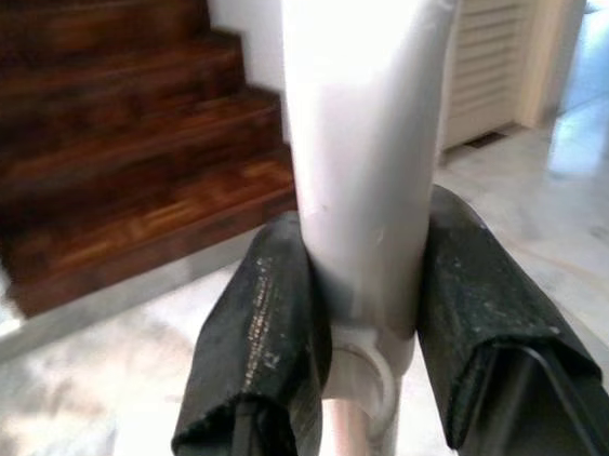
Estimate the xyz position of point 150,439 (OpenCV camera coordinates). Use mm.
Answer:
(-303, 419, 868)

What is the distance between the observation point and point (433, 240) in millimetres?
71

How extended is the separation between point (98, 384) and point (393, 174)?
3.582ft

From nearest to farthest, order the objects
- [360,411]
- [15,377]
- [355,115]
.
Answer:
[355,115]
[360,411]
[15,377]

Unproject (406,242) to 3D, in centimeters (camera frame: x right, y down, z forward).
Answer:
(1.6, 0.2, 6.7)

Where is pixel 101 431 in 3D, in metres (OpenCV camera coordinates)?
(-0.411, 0.414, 0.891)

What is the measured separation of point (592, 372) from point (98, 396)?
1074mm

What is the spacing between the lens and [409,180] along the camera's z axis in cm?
6.2

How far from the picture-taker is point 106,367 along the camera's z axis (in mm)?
1018

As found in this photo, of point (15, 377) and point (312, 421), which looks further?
point (15, 377)

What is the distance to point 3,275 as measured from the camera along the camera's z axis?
1.006 m

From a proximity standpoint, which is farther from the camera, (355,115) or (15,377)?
(15,377)

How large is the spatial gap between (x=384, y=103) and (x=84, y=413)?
3.512 ft

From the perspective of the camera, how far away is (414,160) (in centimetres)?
6.1

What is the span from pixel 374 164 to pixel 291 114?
0.053 ft

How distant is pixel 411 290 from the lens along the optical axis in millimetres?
72

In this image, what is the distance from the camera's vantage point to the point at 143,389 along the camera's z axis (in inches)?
37.77

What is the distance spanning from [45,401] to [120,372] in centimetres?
15.7

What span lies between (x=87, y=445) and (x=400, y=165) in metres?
1.022

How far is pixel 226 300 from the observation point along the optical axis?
67 millimetres

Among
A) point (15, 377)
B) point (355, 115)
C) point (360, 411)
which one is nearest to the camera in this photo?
point (355, 115)

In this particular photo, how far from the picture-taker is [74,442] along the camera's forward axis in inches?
34.59

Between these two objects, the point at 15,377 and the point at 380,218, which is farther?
the point at 15,377
